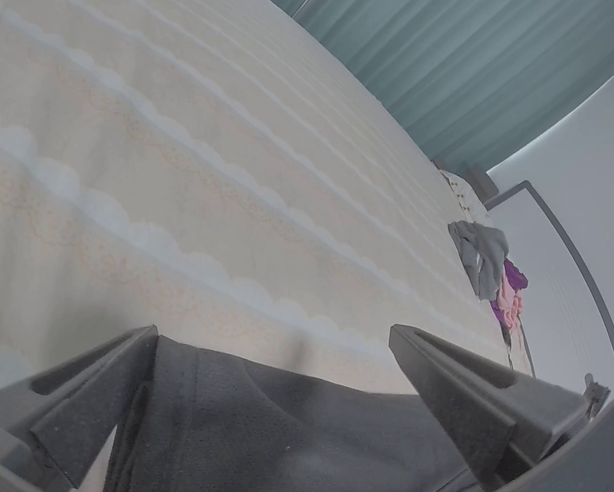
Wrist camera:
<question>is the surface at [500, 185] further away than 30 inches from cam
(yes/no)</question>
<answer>Yes.</answer>
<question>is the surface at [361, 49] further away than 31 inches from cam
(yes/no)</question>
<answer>Yes.</answer>
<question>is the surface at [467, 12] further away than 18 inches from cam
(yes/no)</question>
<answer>Yes.</answer>
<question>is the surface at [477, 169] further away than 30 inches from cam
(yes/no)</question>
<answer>Yes.</answer>
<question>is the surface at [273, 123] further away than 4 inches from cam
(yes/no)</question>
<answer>Yes.</answer>
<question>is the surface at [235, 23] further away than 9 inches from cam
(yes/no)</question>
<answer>Yes.</answer>
